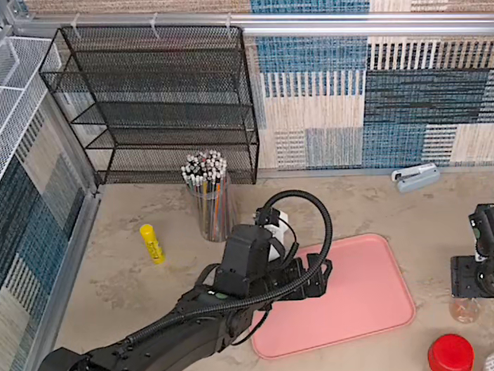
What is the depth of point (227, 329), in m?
0.665
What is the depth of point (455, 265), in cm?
85.5
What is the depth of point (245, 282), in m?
0.705
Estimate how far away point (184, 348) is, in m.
0.580
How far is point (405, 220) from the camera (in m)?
1.147
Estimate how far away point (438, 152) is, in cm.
124.5
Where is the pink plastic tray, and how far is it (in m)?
(368, 279), 1.042 m
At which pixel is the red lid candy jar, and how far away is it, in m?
(448, 365), 0.825 m
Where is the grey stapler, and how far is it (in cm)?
(417, 178), 118.9 cm
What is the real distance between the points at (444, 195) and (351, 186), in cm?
20.8
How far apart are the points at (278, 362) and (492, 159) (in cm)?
70.3
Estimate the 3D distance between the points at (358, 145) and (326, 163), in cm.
8.8
